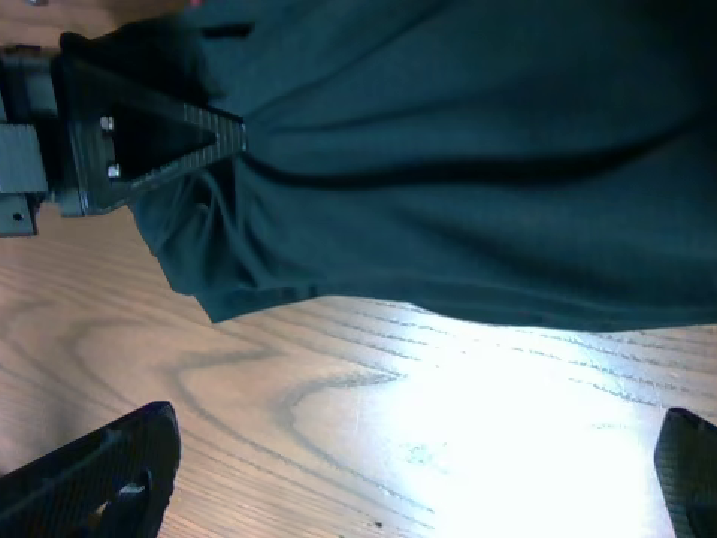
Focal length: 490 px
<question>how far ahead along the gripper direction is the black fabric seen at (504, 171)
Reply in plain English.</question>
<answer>I'd say 0.146 m.</answer>
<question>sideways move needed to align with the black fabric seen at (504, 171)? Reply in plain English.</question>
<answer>Looks like 0.038 m right.</answer>
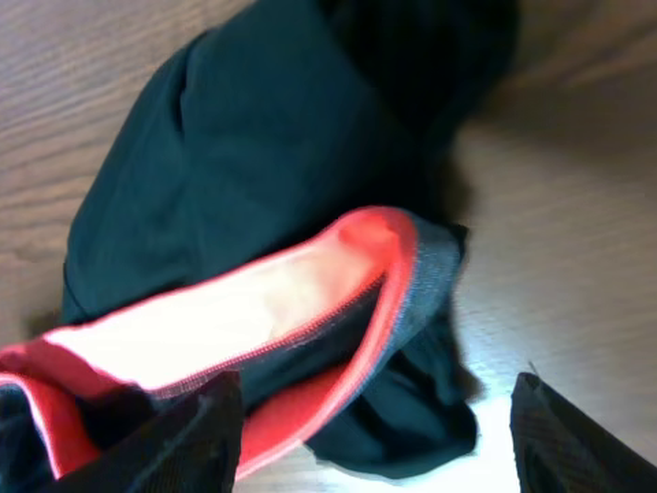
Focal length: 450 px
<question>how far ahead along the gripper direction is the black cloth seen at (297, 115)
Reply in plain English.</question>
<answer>I'd say 0.136 m.</answer>
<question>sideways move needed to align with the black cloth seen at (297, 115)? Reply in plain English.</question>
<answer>Looks like 0.037 m left.</answer>
